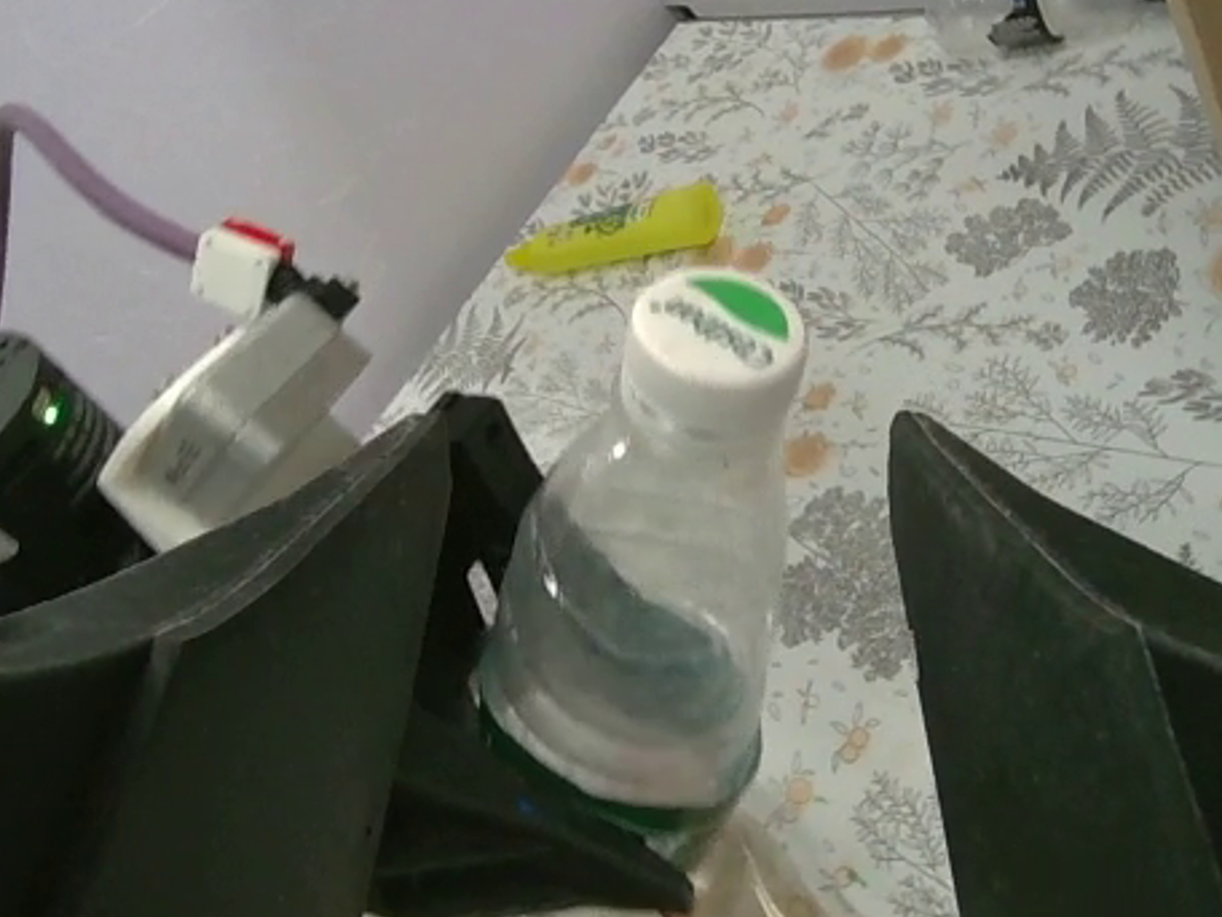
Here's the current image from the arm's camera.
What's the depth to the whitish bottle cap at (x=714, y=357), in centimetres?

I'd say 18.2 centimetres.

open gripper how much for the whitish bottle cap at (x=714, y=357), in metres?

Just about 0.031 metres.

